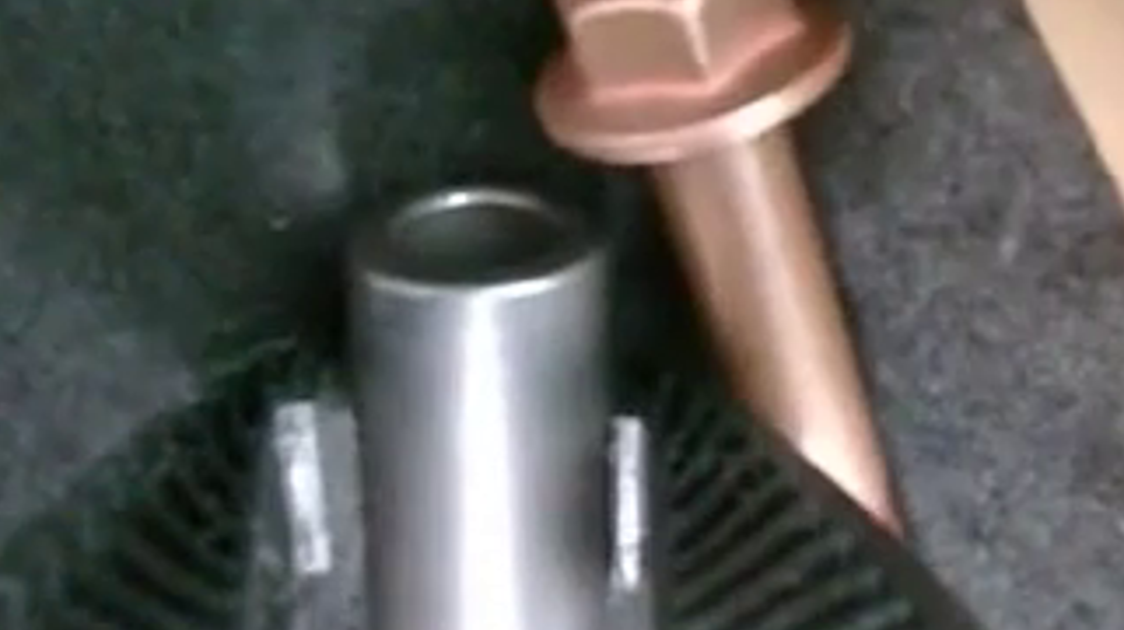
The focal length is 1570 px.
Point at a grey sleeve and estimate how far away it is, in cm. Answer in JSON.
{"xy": [474, 330], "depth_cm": 10.4}
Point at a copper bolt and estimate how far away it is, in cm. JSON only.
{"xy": [716, 197], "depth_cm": 11.2}
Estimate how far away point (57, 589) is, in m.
0.09
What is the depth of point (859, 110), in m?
0.12
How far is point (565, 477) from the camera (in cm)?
11.1
